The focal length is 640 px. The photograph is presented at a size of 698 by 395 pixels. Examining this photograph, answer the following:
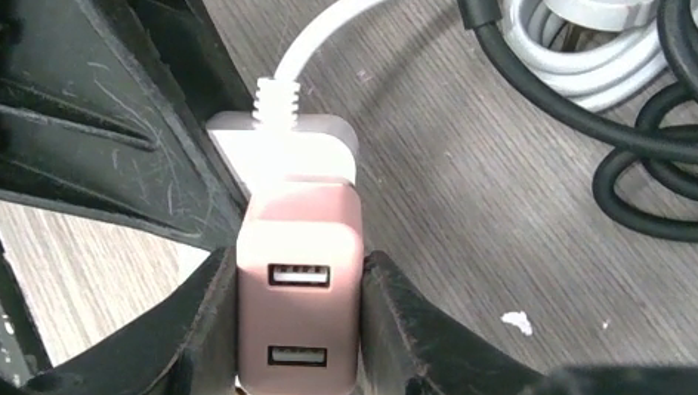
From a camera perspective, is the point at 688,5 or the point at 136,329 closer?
the point at 136,329

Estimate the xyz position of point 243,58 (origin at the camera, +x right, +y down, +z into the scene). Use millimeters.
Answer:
(-45, -59, 267)

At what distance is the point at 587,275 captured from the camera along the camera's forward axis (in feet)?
0.703

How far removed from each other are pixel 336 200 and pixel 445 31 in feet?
0.403

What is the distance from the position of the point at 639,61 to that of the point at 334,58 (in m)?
0.109

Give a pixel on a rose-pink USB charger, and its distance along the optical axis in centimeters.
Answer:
(296, 268), 12.9 centimeters

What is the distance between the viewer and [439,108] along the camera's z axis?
0.775ft

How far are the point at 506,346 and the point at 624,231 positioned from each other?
5.4 centimetres

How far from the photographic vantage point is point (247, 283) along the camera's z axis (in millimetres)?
127

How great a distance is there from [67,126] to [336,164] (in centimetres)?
6.8

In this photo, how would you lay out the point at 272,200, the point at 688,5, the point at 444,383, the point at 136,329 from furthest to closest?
1. the point at 688,5
2. the point at 272,200
3. the point at 136,329
4. the point at 444,383

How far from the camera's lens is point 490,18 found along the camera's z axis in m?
0.188

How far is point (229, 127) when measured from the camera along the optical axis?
17.2 centimetres

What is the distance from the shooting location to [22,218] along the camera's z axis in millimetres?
305

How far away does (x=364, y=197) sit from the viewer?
24.3cm

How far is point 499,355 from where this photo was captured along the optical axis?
0.282ft

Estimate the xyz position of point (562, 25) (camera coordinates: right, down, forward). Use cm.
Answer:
(6.9, -5.6, 21.1)

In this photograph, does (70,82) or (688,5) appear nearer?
(70,82)
